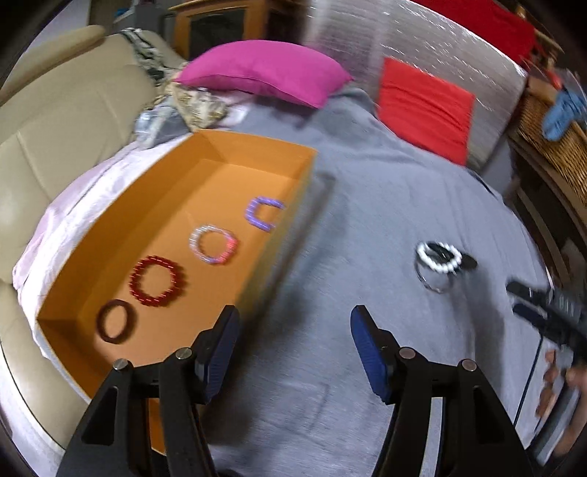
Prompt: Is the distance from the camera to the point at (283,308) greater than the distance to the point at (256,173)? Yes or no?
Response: no

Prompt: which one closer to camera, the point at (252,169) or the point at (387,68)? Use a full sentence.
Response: Between the point at (252,169) and the point at (387,68), the lens is nearest to the point at (252,169).

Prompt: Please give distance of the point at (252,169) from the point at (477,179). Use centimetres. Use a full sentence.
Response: The Euclidean distance from the point at (252,169) to the point at (477,179) measures 74.5 centimeters.

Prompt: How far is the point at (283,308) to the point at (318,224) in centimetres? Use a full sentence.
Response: As the crow flies, the point at (283,308) to the point at (318,224) is 11.6 centimeters.

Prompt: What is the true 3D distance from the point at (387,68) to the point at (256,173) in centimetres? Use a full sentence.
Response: The point at (256,173) lies at a distance from the point at (387,68) of about 78.3 centimeters.

